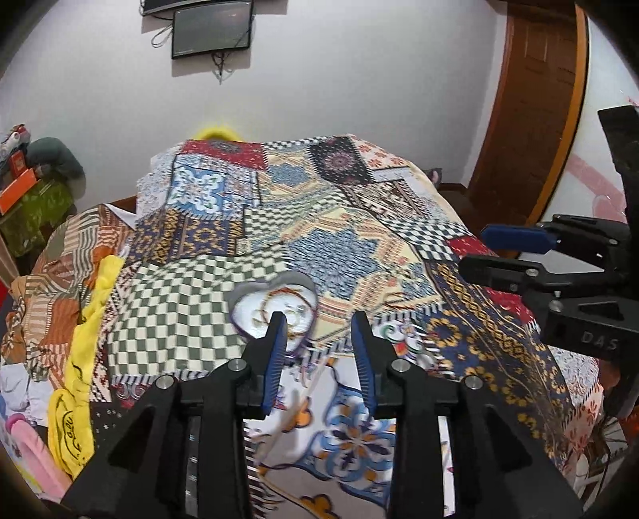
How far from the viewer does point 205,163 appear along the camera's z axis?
0.499 m

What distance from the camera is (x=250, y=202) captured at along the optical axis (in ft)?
1.661

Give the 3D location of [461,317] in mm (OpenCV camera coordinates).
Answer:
(167, 71, 250)

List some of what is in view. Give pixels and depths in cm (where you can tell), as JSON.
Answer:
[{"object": "patchwork bedspread", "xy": [359, 248], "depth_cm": 34.8}, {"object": "wooden door", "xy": [531, 111]}, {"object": "heart-shaped jewelry box", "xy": [271, 307]}]

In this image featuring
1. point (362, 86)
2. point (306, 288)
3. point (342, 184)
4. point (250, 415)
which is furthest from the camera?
point (362, 86)

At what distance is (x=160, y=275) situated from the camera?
295 mm

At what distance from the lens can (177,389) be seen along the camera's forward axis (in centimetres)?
6.2

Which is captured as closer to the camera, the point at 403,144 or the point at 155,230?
the point at 155,230

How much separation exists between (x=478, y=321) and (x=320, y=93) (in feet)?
4.534

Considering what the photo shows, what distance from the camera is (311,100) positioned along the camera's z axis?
46.82 inches

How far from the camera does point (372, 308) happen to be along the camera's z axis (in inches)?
10.23

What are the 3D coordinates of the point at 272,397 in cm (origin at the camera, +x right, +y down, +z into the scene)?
(-1.6, 4.8, 7.3)

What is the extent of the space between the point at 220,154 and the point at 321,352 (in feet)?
1.871

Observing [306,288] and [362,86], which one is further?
[362,86]

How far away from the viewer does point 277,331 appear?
10.1 cm

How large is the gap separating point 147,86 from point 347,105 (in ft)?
3.813

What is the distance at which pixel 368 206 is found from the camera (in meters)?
0.472

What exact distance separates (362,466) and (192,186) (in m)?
0.535
